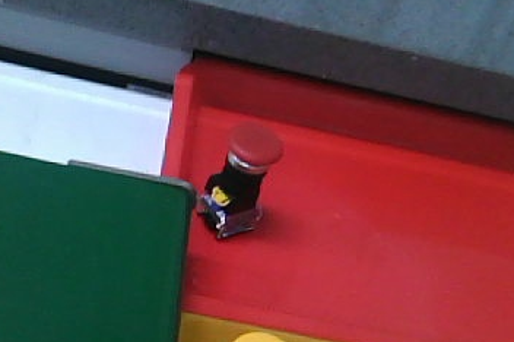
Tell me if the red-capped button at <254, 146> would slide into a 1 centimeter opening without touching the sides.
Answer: No.
